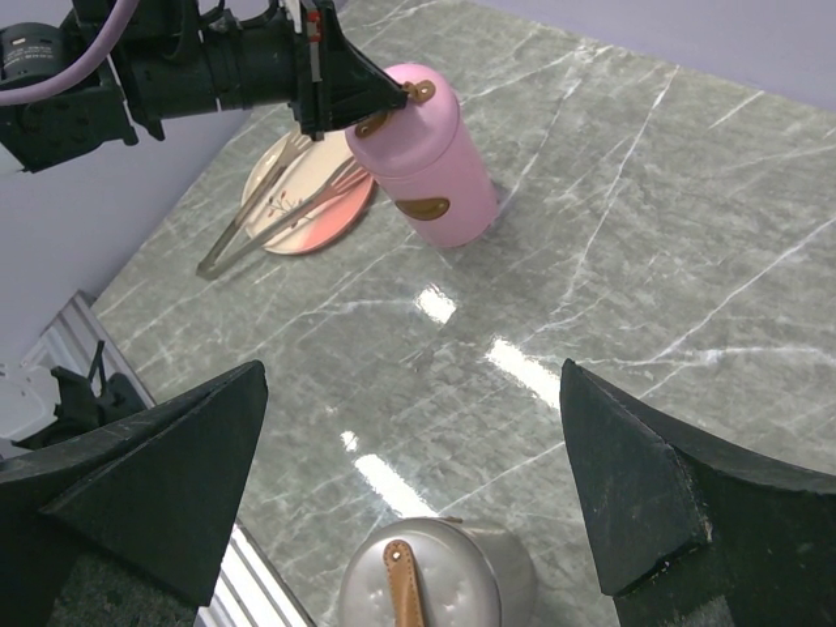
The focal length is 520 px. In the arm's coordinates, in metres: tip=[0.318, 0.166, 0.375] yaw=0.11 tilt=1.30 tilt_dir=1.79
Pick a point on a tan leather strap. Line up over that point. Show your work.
Tan leather strap: pixel (399, 558)
Going straight down, the gripper lands at: (569, 479)
Error right in the image ≈ -0.092 m
Error up in the image ≈ -0.060 m
Image right, in the arm's axes = (cos(yaw), sin(yaw)) = (cos(0.11), sin(0.11)) = (0.994, 0.110)
Image up, in the arm's axes = (-sin(yaw), cos(yaw)) = (-0.110, 0.994)
Move = error right * image right + error up * image up = -0.092 * (0.994, 0.110) + (-0.060) * (-0.110, 0.994) = (-0.085, -0.070) m
New position = tip + move = (0.318, 0.166) + (-0.085, -0.070) = (0.233, 0.096) m
Distance to move = sqrt((-0.085)^2 + (-0.070)^2) = 0.110 m
Lined up before the move (within 0.02 m)? 0.110 >= 0.02, so no
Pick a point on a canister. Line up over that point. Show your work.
Canister: pixel (419, 153)
Going straight down, the gripper lands at: (569, 479)
Error right in the image ≈ -0.083 m
Error up in the image ≈ 0.263 m
Image right, in the arm's axes = (cos(yaw), sin(yaw)) = (cos(0.11), sin(0.11)) = (0.994, 0.110)
Image up, in the arm's axes = (-sin(yaw), cos(yaw)) = (-0.110, 0.994)
Move = error right * image right + error up * image up = -0.083 * (0.994, 0.110) + 0.263 * (-0.110, 0.994) = (-0.111, 0.252) m
New position = tip + move = (0.318, 0.166) + (-0.111, 0.252) = (0.207, 0.418) m
Distance to move = sqrt((-0.111)^2 + 0.252^2) = 0.275 m
Lined up before the move (within 0.02 m)? 0.275 >= 0.02, so no
